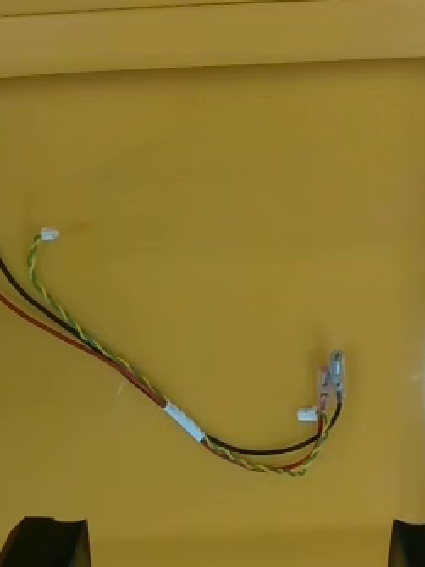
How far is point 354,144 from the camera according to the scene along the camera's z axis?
24.1 cm

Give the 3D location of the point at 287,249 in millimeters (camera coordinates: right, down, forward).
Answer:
(29, -14, 261)

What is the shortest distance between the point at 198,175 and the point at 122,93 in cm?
4.1

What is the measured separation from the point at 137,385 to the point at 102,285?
49mm

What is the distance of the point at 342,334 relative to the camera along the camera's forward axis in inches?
10.97

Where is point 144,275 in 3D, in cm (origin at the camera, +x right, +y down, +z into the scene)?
(-2.7, -0.4, 26.7)

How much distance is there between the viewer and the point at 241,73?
23.0cm

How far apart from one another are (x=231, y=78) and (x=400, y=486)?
0.666 feet

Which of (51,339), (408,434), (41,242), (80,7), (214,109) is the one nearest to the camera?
(80,7)

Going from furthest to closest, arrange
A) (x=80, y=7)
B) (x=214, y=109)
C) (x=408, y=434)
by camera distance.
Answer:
(x=408, y=434)
(x=214, y=109)
(x=80, y=7)

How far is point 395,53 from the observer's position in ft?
0.531

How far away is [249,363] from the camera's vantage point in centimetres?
28.5

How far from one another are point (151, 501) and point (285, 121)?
0.188 m

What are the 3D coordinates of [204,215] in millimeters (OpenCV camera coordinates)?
(-3, -26, 255)

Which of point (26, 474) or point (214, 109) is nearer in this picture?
point (214, 109)

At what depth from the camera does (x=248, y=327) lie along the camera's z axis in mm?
278

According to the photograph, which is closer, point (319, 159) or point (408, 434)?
point (319, 159)

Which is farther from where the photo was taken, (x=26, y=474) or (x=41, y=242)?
(x=26, y=474)

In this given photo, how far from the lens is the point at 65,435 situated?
1.000 feet

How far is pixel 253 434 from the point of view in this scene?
30.2cm

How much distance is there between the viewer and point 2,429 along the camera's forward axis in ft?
0.997

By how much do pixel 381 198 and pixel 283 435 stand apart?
0.117 meters

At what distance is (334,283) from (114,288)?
88 millimetres
